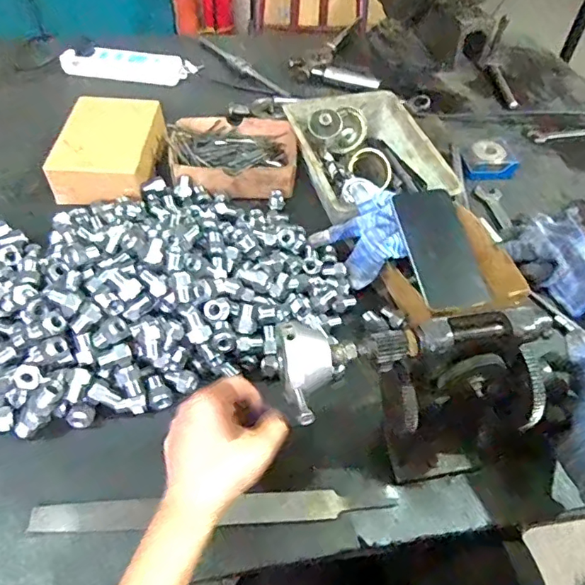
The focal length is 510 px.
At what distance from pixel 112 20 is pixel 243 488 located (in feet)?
7.25

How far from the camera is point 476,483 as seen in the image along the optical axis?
484mm

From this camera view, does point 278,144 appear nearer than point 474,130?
Yes

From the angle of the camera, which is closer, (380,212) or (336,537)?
(336,537)

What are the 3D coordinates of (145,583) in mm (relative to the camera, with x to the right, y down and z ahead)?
(-91, 181, 316)

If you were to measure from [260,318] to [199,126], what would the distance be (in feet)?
1.19

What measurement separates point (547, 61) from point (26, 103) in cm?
99.0

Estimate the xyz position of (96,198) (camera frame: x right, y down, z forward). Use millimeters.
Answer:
(-261, -125, 677)

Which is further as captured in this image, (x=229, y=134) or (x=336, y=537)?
(x=229, y=134)

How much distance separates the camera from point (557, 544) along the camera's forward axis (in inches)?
39.41

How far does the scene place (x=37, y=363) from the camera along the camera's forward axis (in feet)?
1.52

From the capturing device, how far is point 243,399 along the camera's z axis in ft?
1.33

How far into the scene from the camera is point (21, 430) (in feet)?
1.49

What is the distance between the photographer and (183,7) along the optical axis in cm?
220.2

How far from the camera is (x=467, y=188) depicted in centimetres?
74.9

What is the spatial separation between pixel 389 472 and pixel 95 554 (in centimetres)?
25.8

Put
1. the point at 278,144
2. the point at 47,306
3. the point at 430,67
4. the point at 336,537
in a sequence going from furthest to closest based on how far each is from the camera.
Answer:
the point at 430,67
the point at 278,144
the point at 47,306
the point at 336,537

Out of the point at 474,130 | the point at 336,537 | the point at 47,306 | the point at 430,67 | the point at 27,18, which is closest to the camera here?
the point at 336,537

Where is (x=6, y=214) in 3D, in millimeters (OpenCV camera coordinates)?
(-366, -100, 651)

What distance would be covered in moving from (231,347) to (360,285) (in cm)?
18.6

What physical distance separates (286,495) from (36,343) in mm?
269

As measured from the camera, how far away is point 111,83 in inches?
34.90

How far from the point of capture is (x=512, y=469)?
48.4cm
